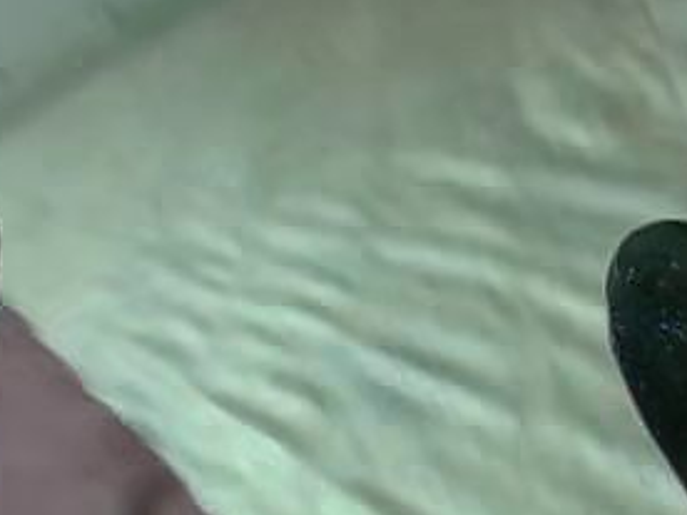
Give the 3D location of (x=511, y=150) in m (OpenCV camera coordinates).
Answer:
(0.101, -0.067, 0.628)

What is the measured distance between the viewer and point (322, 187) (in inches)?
27.74

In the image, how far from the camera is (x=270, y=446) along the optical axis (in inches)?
19.21

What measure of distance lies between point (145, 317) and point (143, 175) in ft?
0.915

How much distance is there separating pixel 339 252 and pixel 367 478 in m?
0.203

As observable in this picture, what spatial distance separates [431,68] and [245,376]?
1.166 feet

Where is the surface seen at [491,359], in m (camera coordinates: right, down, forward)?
(0.065, 0.045, 0.471)

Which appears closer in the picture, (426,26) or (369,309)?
(369,309)

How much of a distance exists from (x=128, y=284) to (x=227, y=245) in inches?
3.17

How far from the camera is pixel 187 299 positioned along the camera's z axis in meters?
0.657

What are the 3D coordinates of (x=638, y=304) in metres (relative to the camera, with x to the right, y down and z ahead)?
(0.029, 0.004, 0.104)

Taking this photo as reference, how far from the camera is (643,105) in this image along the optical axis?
1.981ft

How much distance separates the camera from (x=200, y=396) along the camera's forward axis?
55.2 centimetres

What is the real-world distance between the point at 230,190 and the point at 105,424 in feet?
0.961

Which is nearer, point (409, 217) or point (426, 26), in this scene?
point (409, 217)

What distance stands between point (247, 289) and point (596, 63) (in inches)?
10.83

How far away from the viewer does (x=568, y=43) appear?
2.384ft

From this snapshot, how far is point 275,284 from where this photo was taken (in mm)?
620

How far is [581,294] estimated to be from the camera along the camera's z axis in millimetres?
482

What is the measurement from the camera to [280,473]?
1.540 ft
